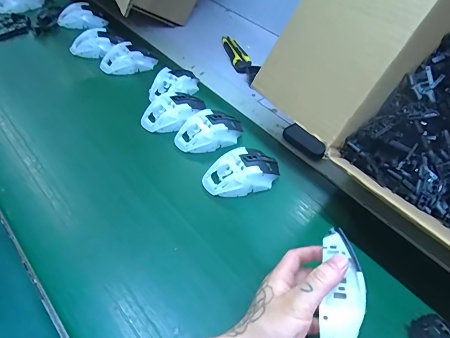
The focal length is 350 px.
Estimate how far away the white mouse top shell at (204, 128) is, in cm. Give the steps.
Endpoints: (174, 142), (240, 122)
Physical size ≈ 11.3 cm
Size in the image = √((240 − 174)² + (142 − 122)²) = 69 px
Depth = focal length × physical size ÷ size in the image = 350 × 11.3 ÷ 69 = 57.3 cm
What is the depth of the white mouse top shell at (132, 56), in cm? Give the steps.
Endpoints: (100, 68), (153, 57)
Physical size ≈ 11.0 cm
Size in the image = √((153 − 100)² + (68 − 57)²) = 54 px
Depth = focal length × physical size ÷ size in the image = 350 × 11.0 ÷ 54 = 71.3 cm
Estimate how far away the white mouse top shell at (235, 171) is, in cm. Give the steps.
Endpoints: (201, 183), (277, 162)
Physical size ≈ 11.5 cm
Size in the image = √((277 − 201)² + (183 − 162)²) = 79 px
Depth = focal length × physical size ÷ size in the image = 350 × 11.5 ÷ 79 = 50.9 cm
